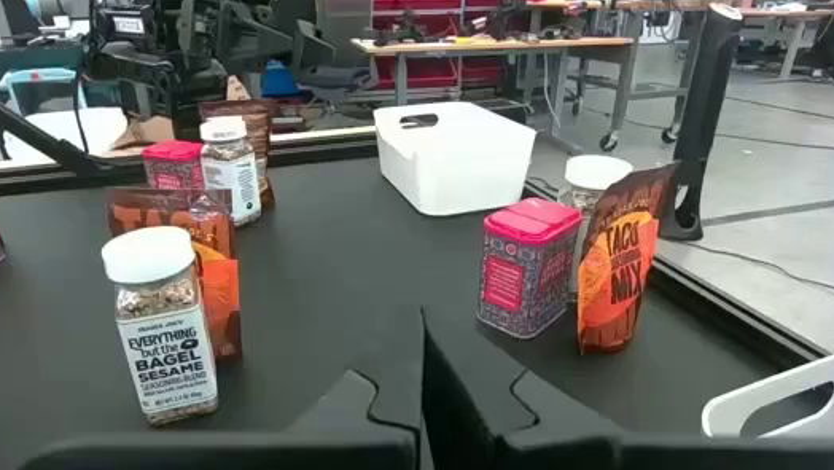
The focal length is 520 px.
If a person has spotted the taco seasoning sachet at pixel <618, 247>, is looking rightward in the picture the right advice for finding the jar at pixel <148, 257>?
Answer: no
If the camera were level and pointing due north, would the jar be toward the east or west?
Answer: west
